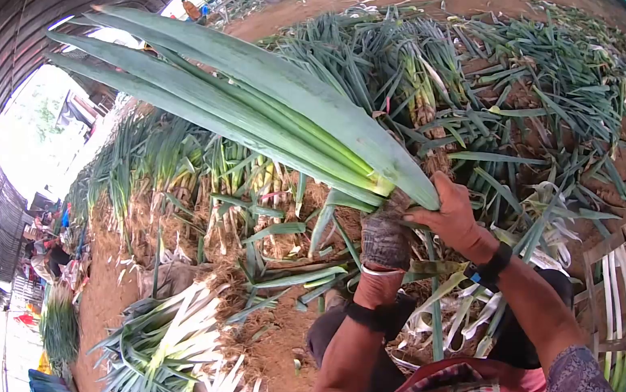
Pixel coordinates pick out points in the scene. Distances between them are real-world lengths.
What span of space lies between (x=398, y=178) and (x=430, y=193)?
5.3 cm

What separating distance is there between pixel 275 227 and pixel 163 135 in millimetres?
1189

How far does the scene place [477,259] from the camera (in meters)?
0.28

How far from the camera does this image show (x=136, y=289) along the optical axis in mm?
1314

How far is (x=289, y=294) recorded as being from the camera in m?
0.84

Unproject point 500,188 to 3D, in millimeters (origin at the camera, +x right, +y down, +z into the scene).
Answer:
(617, -31, 647)

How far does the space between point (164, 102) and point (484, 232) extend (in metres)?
0.43

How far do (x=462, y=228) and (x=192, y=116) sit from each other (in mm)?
357

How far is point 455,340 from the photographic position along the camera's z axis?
1.781 feet

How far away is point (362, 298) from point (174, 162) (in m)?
1.40

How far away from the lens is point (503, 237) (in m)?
0.57

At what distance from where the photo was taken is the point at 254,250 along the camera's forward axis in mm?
969

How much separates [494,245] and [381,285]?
0.560 feet

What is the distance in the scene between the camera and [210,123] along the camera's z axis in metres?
0.25

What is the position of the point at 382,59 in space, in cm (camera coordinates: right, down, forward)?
(34.4, -67.5, 106.5)

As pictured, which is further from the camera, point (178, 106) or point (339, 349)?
point (339, 349)

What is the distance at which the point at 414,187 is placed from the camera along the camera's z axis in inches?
10.73

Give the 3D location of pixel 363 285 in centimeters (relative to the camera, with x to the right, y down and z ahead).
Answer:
(6.4, 11.2, 29.6)

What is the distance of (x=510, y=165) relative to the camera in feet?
2.31

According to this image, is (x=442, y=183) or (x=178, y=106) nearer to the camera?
(x=178, y=106)
